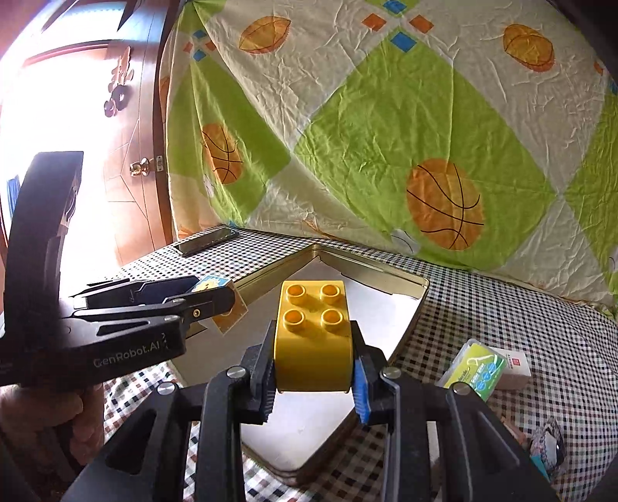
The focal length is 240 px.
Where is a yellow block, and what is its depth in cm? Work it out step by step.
Pixel: (314, 335)
Edge pixels: (275, 336), (351, 336)
Size in the image = 351 − 275 = 76 px
Actual size ≈ 3.0 cm
Distance from the camera = focal length × actual size ÷ size in the image = 240 × 3.0 ÷ 76 = 9.5 cm
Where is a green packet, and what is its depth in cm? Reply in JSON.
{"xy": [479, 367], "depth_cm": 16.3}
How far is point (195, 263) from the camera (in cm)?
43.1
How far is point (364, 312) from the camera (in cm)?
30.3
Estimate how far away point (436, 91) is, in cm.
27.6
